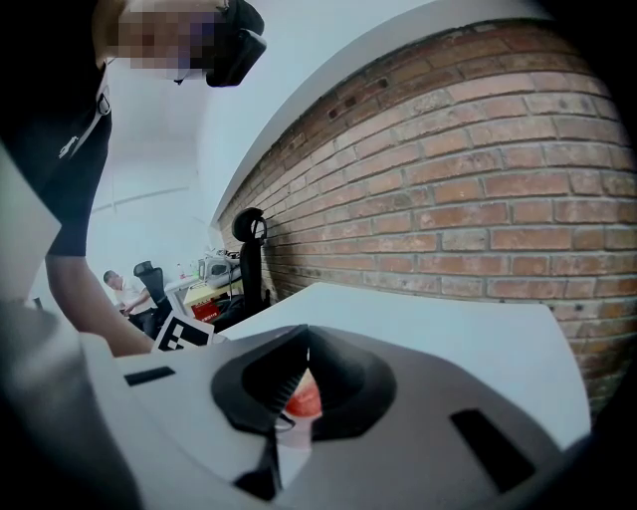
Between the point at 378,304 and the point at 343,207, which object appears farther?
the point at 343,207

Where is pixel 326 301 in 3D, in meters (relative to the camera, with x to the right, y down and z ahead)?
(0.033, 0.153, 0.489)

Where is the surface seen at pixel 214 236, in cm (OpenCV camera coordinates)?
(-144.7, -25.9, 190.4)

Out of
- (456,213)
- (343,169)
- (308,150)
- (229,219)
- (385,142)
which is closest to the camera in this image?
(456,213)

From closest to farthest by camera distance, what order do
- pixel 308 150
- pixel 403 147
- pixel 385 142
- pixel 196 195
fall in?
pixel 403 147, pixel 385 142, pixel 308 150, pixel 196 195

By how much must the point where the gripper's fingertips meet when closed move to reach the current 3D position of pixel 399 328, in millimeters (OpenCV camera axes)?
(186, 106, 181)

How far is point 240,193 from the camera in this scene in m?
1.052

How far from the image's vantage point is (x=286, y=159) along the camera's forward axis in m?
0.599

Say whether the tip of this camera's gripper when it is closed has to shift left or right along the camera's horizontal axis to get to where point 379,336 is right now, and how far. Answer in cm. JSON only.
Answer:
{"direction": "right", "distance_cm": 13.9}

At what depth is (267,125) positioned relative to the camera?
1.401ft

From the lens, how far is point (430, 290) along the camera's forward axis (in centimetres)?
34.6

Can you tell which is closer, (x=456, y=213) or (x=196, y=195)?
(x=456, y=213)

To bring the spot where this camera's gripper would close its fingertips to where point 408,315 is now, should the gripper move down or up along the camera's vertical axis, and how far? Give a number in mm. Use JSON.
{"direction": "down", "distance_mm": 92}

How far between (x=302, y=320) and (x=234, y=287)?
776mm

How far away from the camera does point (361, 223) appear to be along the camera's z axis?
1.466 ft

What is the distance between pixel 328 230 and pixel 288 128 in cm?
46.4

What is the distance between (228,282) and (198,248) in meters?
1.356

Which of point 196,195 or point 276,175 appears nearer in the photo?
point 276,175

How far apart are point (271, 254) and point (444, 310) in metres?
0.873

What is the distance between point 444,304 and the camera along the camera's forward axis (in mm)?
303

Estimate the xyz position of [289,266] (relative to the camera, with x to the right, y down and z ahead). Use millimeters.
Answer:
(-150, 62, 806)

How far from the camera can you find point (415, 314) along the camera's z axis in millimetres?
312

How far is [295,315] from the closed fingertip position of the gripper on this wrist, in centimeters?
36.9

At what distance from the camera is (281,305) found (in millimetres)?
524

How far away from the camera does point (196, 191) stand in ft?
5.718

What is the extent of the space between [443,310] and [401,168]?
358 millimetres

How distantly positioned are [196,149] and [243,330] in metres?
2.661
